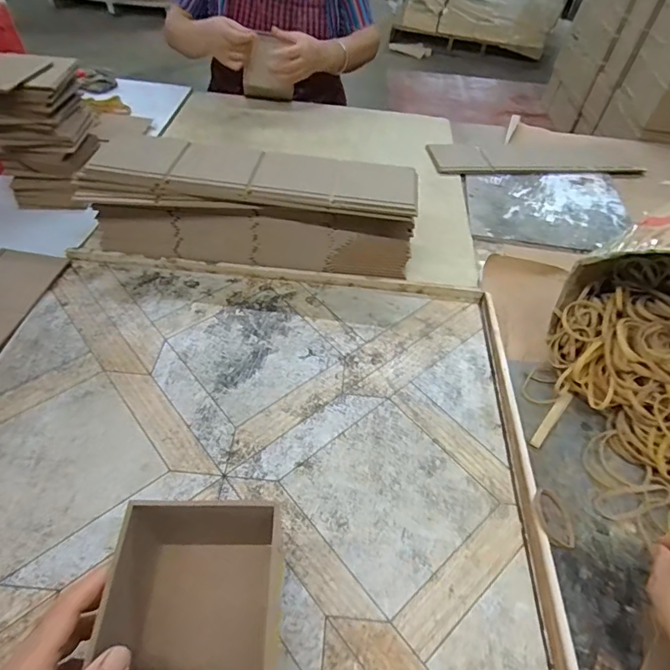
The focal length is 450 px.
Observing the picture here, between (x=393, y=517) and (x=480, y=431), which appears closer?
(x=393, y=517)

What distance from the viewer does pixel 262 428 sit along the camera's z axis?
0.501 m

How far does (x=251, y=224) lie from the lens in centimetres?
63.6

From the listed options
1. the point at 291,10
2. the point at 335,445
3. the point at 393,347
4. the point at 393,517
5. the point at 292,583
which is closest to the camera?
the point at 292,583

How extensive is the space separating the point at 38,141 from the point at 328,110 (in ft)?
1.969

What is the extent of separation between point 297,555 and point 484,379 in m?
0.303

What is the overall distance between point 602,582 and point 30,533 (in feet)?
1.724

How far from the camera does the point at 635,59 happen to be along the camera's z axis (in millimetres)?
1135

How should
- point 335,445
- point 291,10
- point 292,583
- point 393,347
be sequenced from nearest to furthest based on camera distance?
point 292,583
point 335,445
point 393,347
point 291,10

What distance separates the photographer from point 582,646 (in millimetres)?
375

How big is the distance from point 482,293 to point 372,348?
19.5cm

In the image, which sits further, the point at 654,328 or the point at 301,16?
the point at 301,16

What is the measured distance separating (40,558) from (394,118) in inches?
39.69

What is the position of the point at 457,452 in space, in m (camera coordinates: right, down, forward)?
(0.134, 0.129, 0.495)

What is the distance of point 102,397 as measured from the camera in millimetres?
514

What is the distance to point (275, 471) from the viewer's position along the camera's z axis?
47.0 centimetres

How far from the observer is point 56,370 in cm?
53.3

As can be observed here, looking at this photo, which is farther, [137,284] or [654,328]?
[137,284]

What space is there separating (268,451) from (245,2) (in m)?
1.073

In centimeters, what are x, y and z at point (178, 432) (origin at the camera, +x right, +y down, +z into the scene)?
(-17.1, 10.7, 49.2)

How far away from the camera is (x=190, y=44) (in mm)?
955

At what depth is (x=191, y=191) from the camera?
61.1 cm

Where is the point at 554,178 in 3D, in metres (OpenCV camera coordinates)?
(0.440, -0.313, 0.904)
